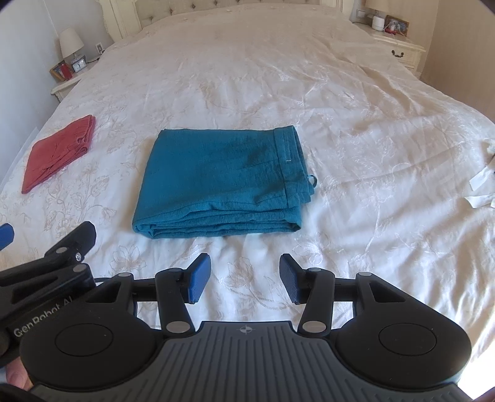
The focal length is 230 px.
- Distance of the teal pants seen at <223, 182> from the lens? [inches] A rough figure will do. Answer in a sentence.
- That's 16 inches.
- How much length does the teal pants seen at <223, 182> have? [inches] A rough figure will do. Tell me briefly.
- Around 13 inches long.
